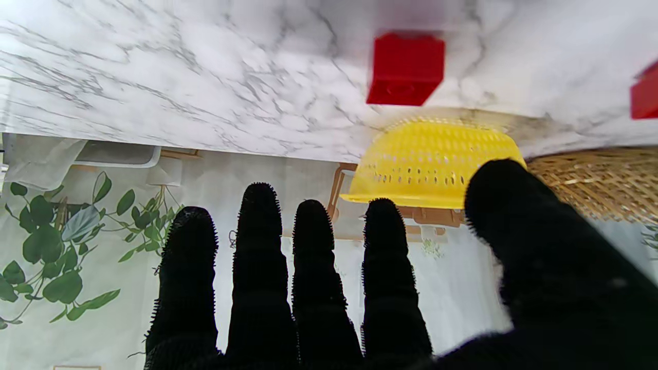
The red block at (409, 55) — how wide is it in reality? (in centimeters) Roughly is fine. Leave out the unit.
3

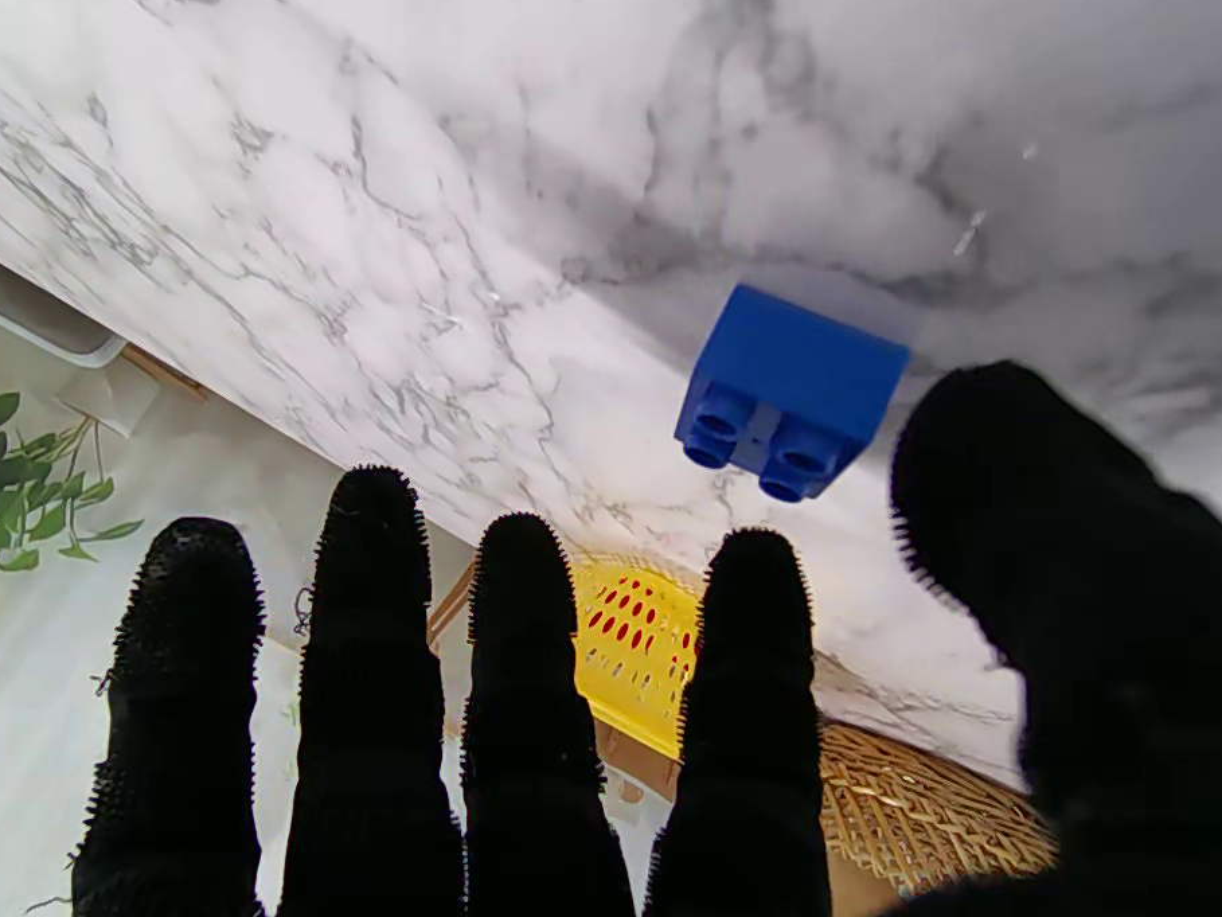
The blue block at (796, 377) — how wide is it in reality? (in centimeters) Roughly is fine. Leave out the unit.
3

